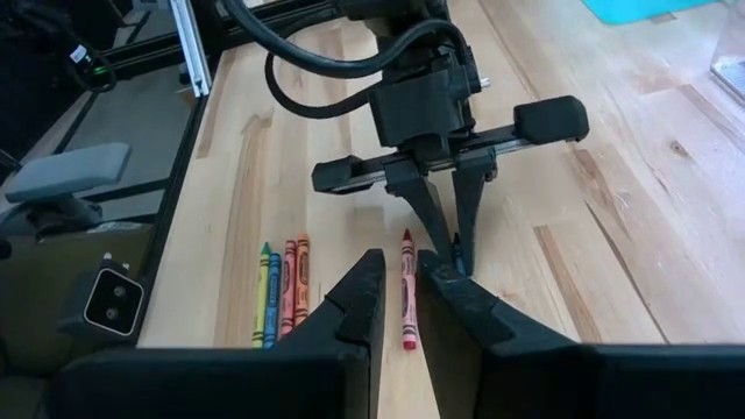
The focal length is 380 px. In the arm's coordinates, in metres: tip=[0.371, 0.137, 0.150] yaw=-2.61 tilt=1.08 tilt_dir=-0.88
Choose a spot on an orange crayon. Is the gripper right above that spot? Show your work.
Orange crayon: at (304, 242)
Going straight down, the gripper lands at: (456, 400)
Offset right in the picture ~ -0.106 m
Offset up in the picture ~ 0.124 m
Picture right, in the arm's axes = (cos(yaw), sin(yaw)) = (cos(-2.61), sin(-2.61)) = (-0.862, -0.507)
Picture up, in the arm's axes = (-sin(yaw), cos(yaw)) = (0.507, -0.862)
Move = offset right * picture right + offset up * picture up = -0.106 * (-0.862, -0.507) + 0.124 * (0.507, -0.862) = (0.154, -0.053) m
Goal = tip + move = (0.371, 0.137) + (0.154, -0.053) = (0.525, 0.084) m
Length of the move = sqrt(0.154**2 + (-0.053)**2) = 0.163 m
Lined up (within 0.02 m)? 0.163 >= 0.02, so no
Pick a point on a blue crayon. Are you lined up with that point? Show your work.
Blue crayon: at (275, 260)
Going straight down, the gripper lands at: (456, 400)
Offset right in the picture ~ -0.130 m
Offset up in the picture ~ 0.109 m
Picture right, in the arm's axes = (cos(yaw), sin(yaw)) = (cos(-2.61), sin(-2.61)) = (-0.862, -0.507)
Picture up, in the arm's axes = (-sin(yaw), cos(yaw)) = (0.507, -0.862)
Move = offset right * picture right + offset up * picture up = -0.130 * (-0.862, -0.507) + 0.109 * (0.507, -0.862) = (0.167, -0.028) m
Goal = tip + move = (0.371, 0.137) + (0.167, -0.028) = (0.538, 0.109) m
Length of the move = sqrt(0.167**2 + (-0.028)**2) = 0.169 m
Lined up (within 0.02 m)? 0.169 >= 0.02, so no
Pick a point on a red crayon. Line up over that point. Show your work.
Red crayon: at (408, 248)
Going straight down, the gripper lands at: (456, 400)
Offset right in the picture ~ -0.021 m
Offset up in the picture ~ 0.105 m
Picture right, in the arm's axes = (cos(yaw), sin(yaw)) = (cos(-2.61), sin(-2.61)) = (-0.862, -0.507)
Picture up, in the arm's axes = (-sin(yaw), cos(yaw)) = (0.507, -0.862)
Move = offset right * picture right + offset up * picture up = -0.021 * (-0.862, -0.507) + 0.105 * (0.507, -0.862) = (0.071, -0.080) m
Goal = tip + move = (0.371, 0.137) + (0.071, -0.080) = (0.442, 0.057) m
Length of the move = sqrt(0.071**2 + (-0.080)**2) = 0.107 m
Lined up before moving (within 0.02 m)? 0.107 >= 0.02, so no
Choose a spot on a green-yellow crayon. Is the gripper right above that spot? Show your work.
Green-yellow crayon: at (257, 338)
Going straight down, the gripper lands at: (456, 400)
Offset right in the picture ~ -0.132 m
Offset up in the picture ~ 0.045 m
Picture right, in the arm's axes = (cos(yaw), sin(yaw)) = (cos(-2.61), sin(-2.61)) = (-0.862, -0.507)
Picture up, in the arm's axes = (-sin(yaw), cos(yaw)) = (0.507, -0.862)
Move = offset right * picture right + offset up * picture up = -0.132 * (-0.862, -0.507) + 0.045 * (0.507, -0.862) = (0.137, 0.028) m
Goal = tip + move = (0.371, 0.137) + (0.137, 0.028) = (0.508, 0.165) m
Length of the move = sqrt(0.137**2 + 0.028**2) = 0.140 m
Lined up (within 0.02 m)? 0.140 >= 0.02, so no
